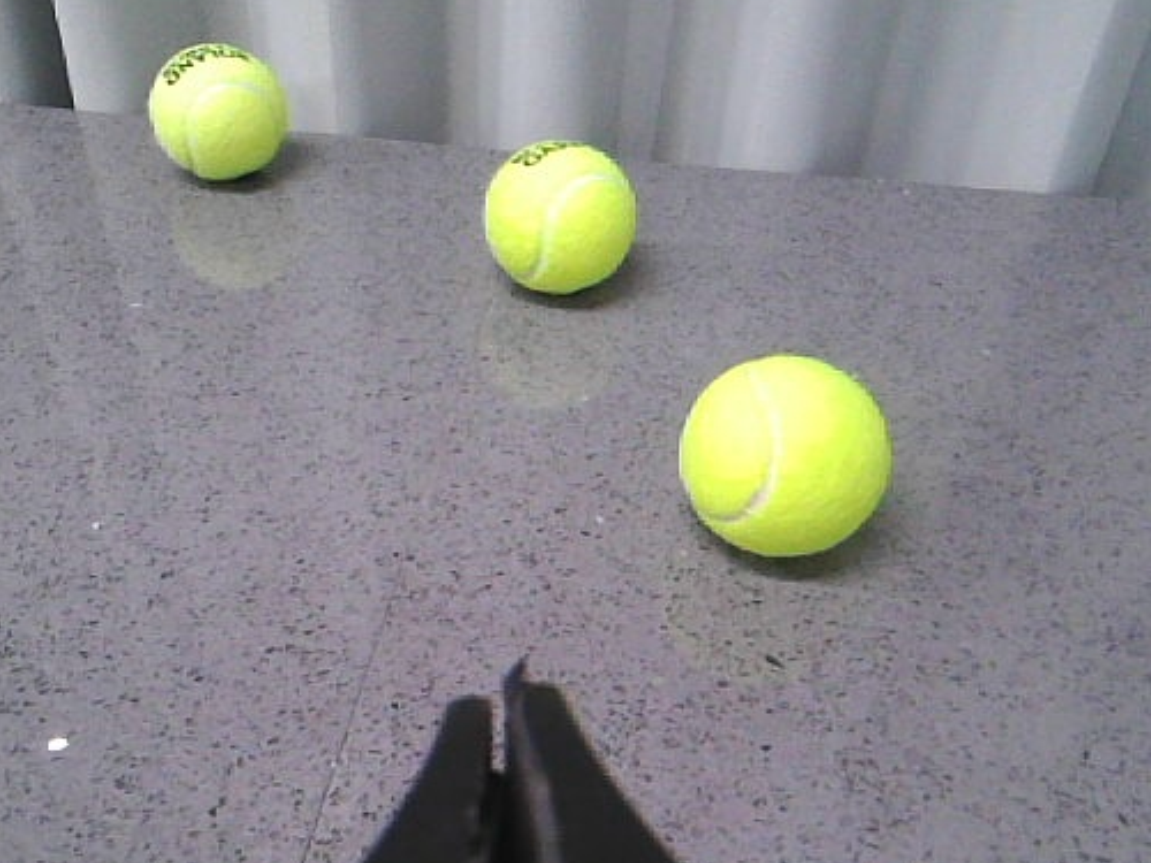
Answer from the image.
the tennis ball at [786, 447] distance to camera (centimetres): 35.2
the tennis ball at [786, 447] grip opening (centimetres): 6.6
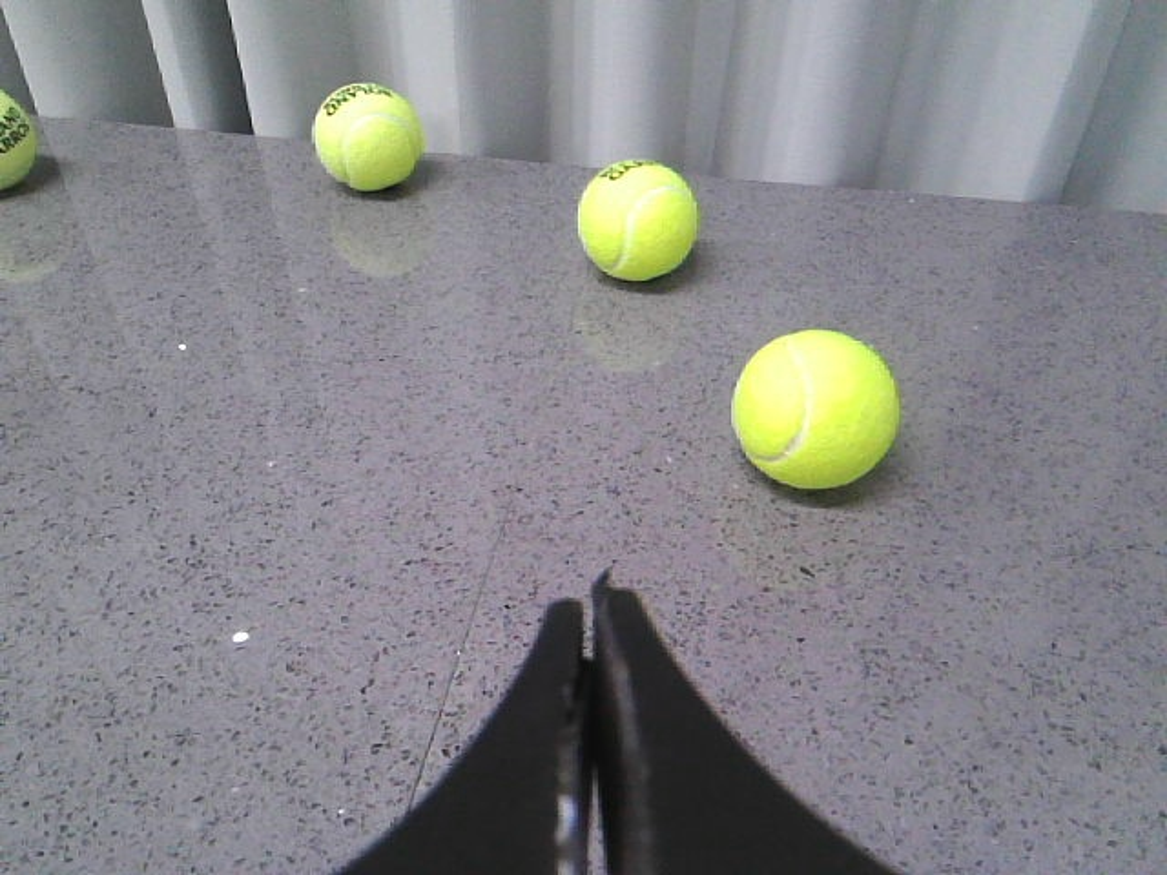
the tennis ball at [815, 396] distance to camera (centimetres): 35.3
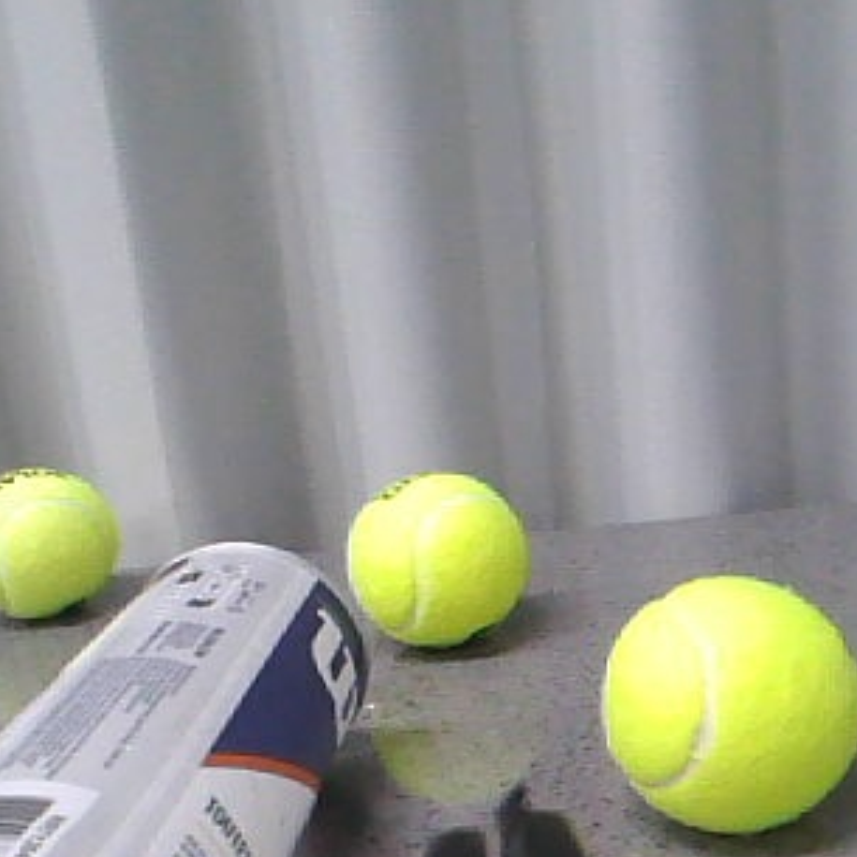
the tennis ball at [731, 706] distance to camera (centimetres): 33.7
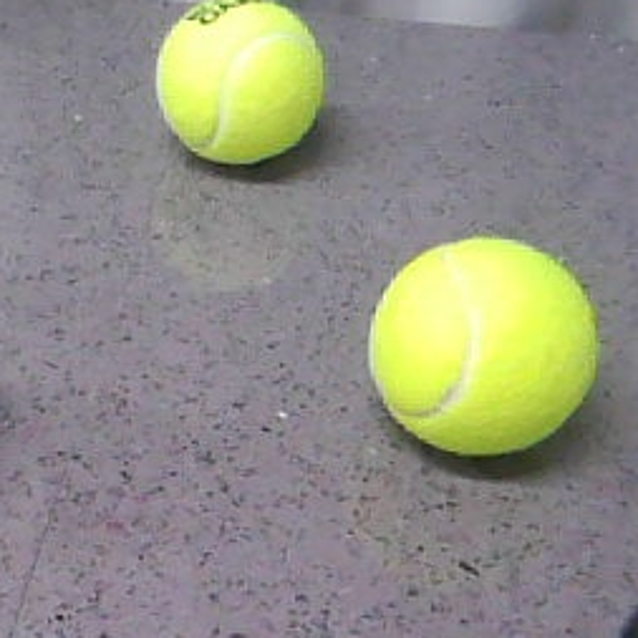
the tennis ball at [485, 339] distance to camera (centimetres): 35.4
